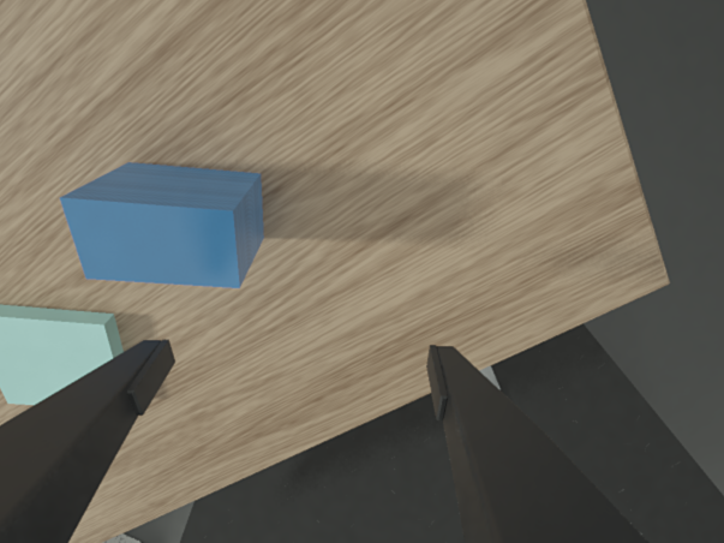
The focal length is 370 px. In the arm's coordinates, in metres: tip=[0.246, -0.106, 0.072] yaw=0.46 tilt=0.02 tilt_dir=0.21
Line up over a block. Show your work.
Block: at (167, 225)
Going straight down, the gripper lands at: (319, 251)
Gap right in the picture ~ -0.045 m
Gap up in the picture ~ 0.031 m
Picture right, in the arm's axes = (cos(yaw), sin(yaw)) = (cos(0.46), sin(0.46)) = (0.896, 0.444)
Picture up, in the arm's axes = (-sin(yaw), cos(yaw)) = (-0.444, 0.896)
Move = gap right * picture right + gap up * picture up = -0.045 * (0.896, 0.444) + 0.031 * (-0.444, 0.896) = (-0.054, 0.008) m
Goal = tip + move = (0.246, -0.106) + (-0.054, 0.008) = (0.192, -0.098) m
Distance to move = sqrt((-0.054)**2 + 0.008**2) = 0.055 m
Lined up already (within 0.02 m)? 0.055 >= 0.02, so no
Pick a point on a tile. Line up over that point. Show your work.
Tile: at (46, 348)
Going straight down, the gripper lands at: (319, 251)
Gap right in the picture ~ -0.138 m
Gap up in the picture ~ -0.053 m
Picture right, in the arm's axes = (cos(yaw), sin(yaw)) = (cos(0.46), sin(0.46)) = (0.896, 0.444)
Picture up, in the arm's axes = (-sin(yaw), cos(yaw)) = (-0.444, 0.896)
Move = gap right * picture right + gap up * picture up = -0.138 * (0.896, 0.444) + (-0.053) * (-0.444, 0.896) = (-0.100, -0.109) m
Goal = tip + move = (0.246, -0.106) + (-0.100, -0.109) = (0.146, -0.215) m
Distance to move = sqrt((-0.100)**2 + (-0.109)**2) = 0.148 m
Lined up already (within 0.02 m)? 0.148 >= 0.02, so no
